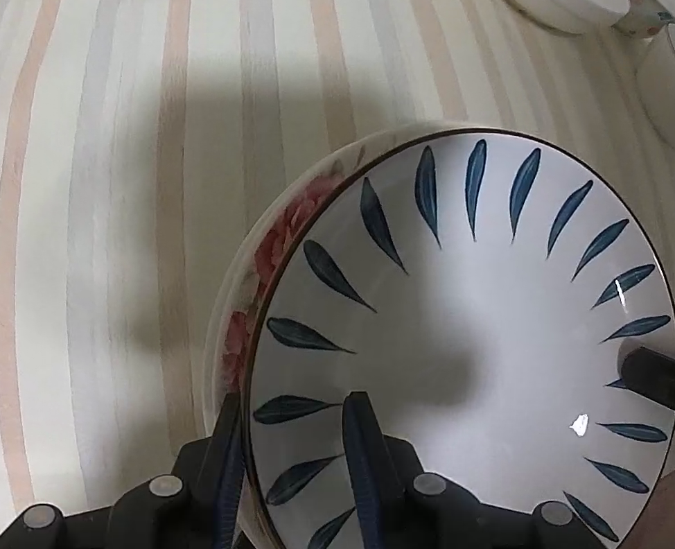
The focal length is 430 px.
**Can you tell how far the spot at x=155, y=118 is from the camera in centimetres?**
Somewhere near 17.2 centimetres.

**Camera distance of the striped mat @ x=48, y=156 in centimetres? If it isn't there, say none.**
The depth is 15.7 centimetres.

**Relative to the camera, is the deeper floral dish @ x=253, y=267 farther off than the spot at x=321, y=101? If it isn't there, say none.**
no

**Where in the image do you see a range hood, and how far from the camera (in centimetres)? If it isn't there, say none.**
none

**What depth does the camera see the spot at x=295, y=240 at in centimetres?**
The spot at x=295, y=240 sits about 12.9 centimetres away.

